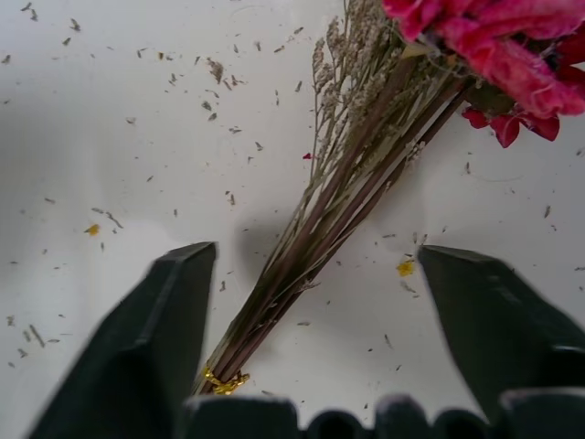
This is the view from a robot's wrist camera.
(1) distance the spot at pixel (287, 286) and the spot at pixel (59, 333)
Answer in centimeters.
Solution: 8.1 cm
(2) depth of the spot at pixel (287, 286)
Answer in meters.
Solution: 0.103 m
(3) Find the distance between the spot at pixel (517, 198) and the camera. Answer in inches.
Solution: 4.4 in
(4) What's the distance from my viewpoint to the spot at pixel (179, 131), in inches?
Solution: 4.6 in
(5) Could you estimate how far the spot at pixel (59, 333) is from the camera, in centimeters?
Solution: 12.1 cm
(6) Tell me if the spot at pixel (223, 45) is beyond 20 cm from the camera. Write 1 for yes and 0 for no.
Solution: 0
